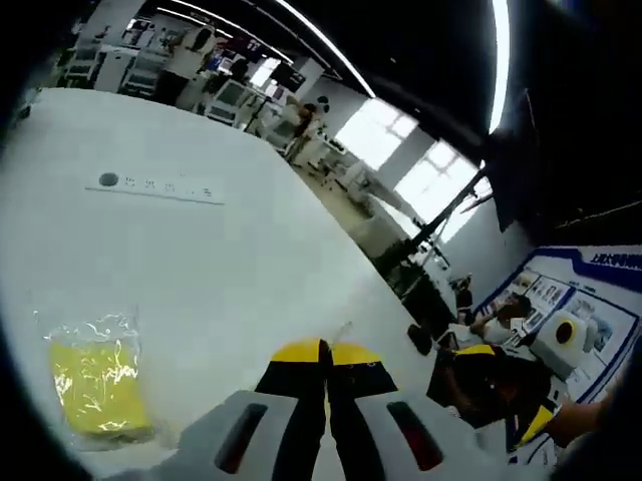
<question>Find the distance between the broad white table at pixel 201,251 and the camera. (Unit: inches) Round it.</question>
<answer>Depth: 11 in.</answer>
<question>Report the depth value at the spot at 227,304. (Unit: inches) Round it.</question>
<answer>10 in.</answer>
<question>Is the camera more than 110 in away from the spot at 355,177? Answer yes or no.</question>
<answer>yes</answer>
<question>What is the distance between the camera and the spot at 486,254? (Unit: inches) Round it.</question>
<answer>I'd estimate 136 in.</answer>
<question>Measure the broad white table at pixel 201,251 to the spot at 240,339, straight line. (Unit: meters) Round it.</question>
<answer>Looks like 0.14 m.</answer>
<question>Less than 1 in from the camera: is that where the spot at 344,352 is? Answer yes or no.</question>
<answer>no</answer>
